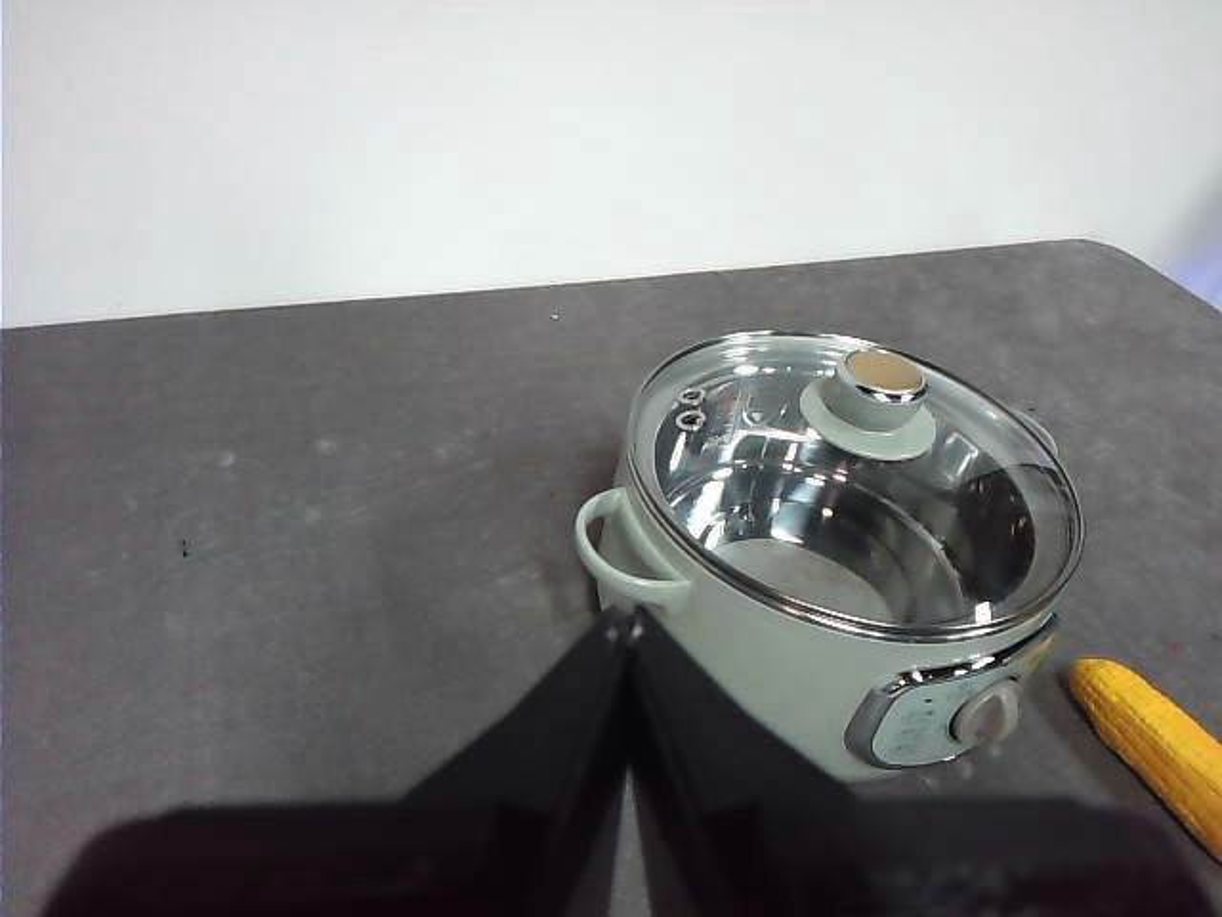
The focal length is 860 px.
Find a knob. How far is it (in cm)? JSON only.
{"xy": [986, 717], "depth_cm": 40.9}
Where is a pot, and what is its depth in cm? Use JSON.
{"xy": [842, 524], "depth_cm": 55.7}
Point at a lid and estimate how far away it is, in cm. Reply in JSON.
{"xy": [905, 482], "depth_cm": 53.7}
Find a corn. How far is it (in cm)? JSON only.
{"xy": [1138, 721], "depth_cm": 49.1}
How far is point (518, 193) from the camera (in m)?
0.779
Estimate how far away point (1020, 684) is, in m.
0.415
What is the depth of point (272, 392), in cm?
66.8
